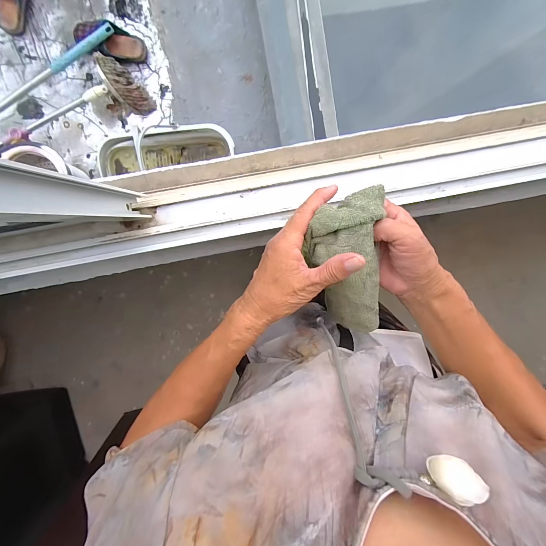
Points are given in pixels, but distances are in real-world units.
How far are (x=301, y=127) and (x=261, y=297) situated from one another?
3.260 feet

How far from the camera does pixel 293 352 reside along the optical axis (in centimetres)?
35.8

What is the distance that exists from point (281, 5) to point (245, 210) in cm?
108.2

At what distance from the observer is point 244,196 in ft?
1.280

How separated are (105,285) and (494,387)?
4.205 feet

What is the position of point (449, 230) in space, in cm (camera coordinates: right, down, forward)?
(76.0, -18.4, 121.4)

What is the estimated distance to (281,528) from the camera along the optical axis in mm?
162

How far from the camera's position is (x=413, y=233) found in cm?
27.0

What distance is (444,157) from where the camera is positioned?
1.326ft

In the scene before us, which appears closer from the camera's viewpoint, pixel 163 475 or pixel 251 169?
pixel 163 475

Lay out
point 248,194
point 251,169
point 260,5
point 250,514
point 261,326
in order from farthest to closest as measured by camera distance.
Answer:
point 260,5, point 251,169, point 248,194, point 261,326, point 250,514

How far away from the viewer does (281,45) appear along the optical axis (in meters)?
1.045

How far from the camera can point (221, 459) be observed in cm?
19.5

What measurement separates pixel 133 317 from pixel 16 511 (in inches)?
30.49

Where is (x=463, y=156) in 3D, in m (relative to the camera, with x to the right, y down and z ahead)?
(0.276, -0.168, 0.409)

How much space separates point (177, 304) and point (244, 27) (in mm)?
1174

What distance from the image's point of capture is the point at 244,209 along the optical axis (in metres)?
0.389

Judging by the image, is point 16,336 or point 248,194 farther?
point 16,336

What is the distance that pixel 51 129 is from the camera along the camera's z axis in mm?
1117

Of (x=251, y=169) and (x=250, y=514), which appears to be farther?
(x=251, y=169)

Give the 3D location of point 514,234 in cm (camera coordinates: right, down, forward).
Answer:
(107.3, -17.3, 125.5)

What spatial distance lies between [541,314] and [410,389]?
1693 mm

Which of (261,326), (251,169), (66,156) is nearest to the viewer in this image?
(261,326)
